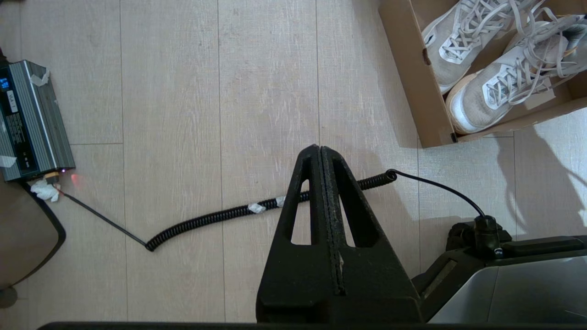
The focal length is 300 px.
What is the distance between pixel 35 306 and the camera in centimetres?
61.8

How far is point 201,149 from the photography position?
618mm

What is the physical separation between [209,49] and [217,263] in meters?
0.445

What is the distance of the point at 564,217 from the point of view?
0.625 m

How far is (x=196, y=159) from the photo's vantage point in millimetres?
618

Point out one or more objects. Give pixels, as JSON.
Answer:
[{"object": "black coiled cable", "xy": [257, 209]}]

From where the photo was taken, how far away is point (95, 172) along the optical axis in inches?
24.13

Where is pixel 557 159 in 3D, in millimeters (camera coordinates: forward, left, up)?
(625, -568, 22)

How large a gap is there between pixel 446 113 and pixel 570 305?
0.320 m

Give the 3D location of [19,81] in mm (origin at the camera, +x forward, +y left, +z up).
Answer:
(554, 506, 165)

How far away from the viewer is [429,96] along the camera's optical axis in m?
0.548

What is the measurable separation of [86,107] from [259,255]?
47.0 centimetres

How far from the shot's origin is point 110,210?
2.016 feet

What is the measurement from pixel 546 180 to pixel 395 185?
0.326 m

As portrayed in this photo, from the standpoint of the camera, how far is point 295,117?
0.623 metres
